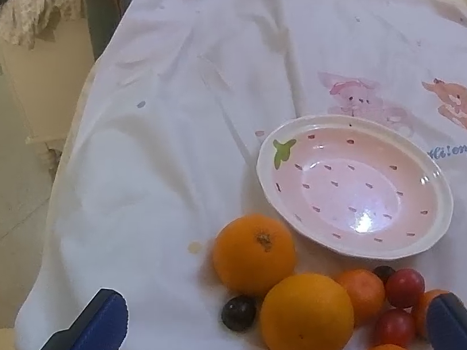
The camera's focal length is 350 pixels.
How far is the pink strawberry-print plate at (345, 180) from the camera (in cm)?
34.0
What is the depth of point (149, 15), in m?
0.466
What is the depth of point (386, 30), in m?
0.632
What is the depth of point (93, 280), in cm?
23.4
